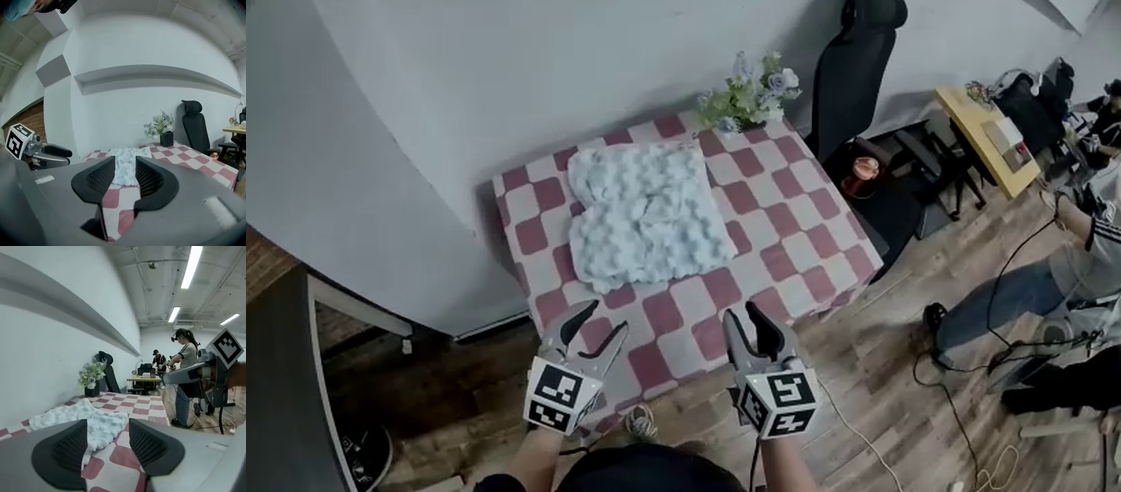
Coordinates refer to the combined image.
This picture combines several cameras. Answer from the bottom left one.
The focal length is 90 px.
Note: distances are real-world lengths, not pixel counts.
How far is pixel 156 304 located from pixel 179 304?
2.970 ft

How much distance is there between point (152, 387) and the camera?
2.127 meters

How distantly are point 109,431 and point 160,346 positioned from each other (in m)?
4.854

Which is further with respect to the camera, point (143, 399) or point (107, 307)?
point (107, 307)

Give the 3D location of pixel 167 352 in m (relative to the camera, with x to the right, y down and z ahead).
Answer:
(2.169, -0.835, 4.427)

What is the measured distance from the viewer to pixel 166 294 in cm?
253.2

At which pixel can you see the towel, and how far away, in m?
(61, 414), 0.339 m

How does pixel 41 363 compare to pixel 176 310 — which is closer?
pixel 41 363

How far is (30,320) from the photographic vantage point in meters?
0.333

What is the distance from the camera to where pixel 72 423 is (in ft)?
0.280

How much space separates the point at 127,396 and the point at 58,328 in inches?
28.04

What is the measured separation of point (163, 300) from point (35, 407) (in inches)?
161.55

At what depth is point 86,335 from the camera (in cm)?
84.6

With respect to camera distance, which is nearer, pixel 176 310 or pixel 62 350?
pixel 62 350

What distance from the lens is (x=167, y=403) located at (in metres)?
2.114

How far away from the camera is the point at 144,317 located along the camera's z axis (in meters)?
3.927

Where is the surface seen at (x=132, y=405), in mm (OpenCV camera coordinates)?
(57, 219, 535)

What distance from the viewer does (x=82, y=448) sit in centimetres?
8.5
